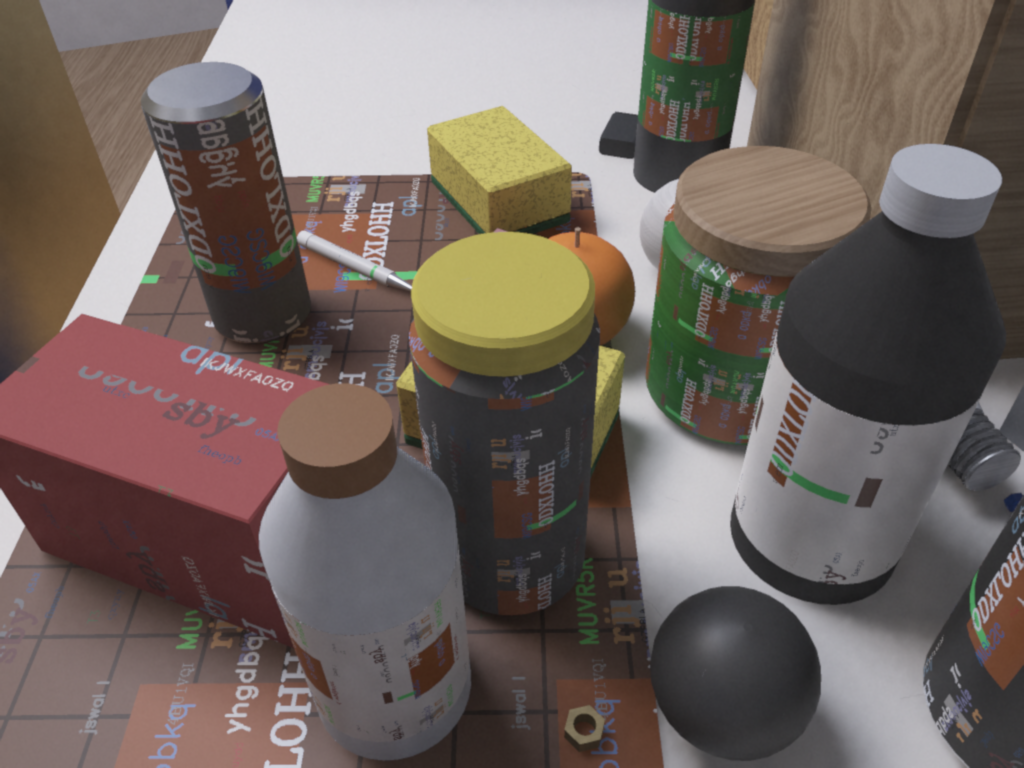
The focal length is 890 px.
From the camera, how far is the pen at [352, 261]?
51.0cm.

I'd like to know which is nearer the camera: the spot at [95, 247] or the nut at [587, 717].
The nut at [587, 717].

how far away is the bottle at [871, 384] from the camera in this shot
27.6cm.

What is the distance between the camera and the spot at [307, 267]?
52.0cm.

